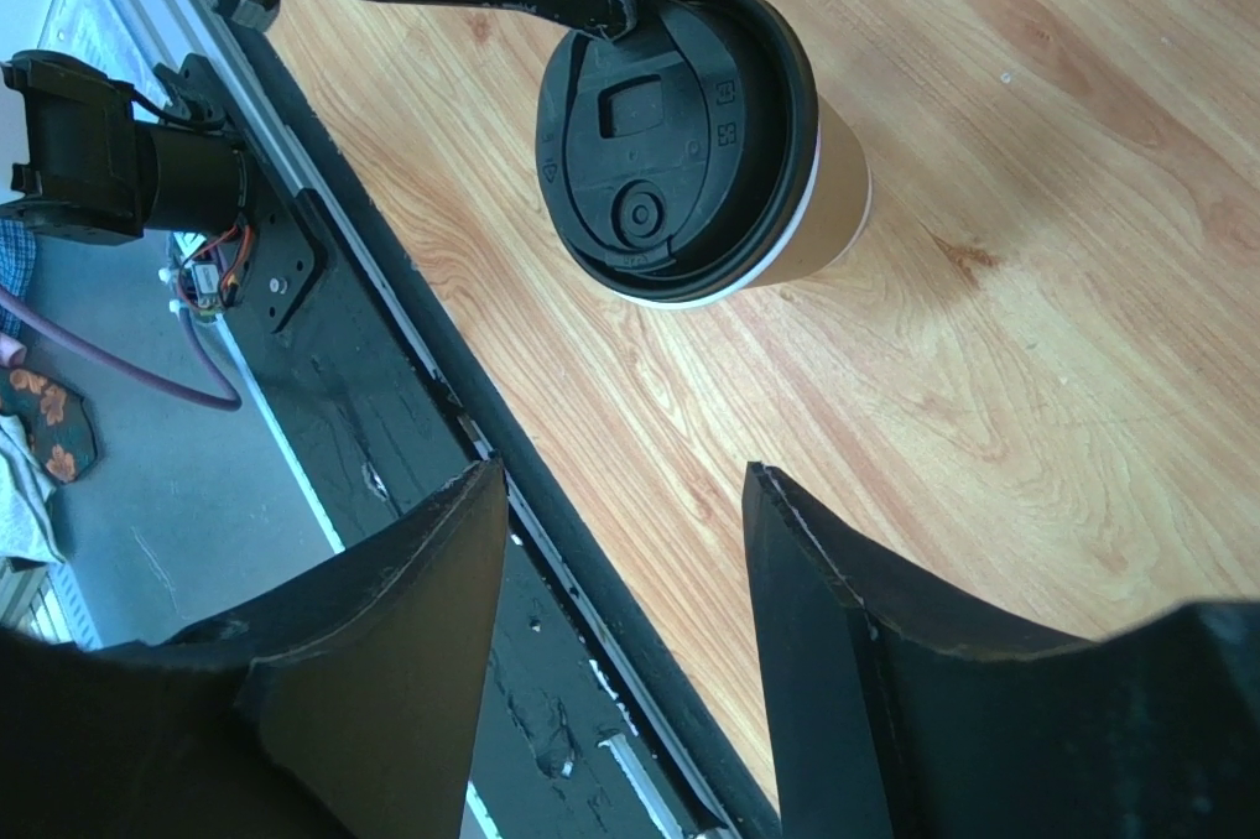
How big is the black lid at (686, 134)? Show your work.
Actual span ~ 8.1 cm
Endpoints: (553, 221), (804, 59)
Span in pixels = sqrt((804 - 553)**2 + (221 - 59)**2) = 299 px
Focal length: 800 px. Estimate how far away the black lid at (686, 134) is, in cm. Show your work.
Distance = focal length * actual span / span in pixels = 800 * 8.1 / 299 = 21.7 cm
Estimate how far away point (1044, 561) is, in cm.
27.0
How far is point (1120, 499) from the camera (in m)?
0.26
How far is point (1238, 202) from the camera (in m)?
0.23
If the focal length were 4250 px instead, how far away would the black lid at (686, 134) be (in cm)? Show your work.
Distance = focal length * actual span / span in pixels = 4250 * 8.1 / 299 = 115.1 cm
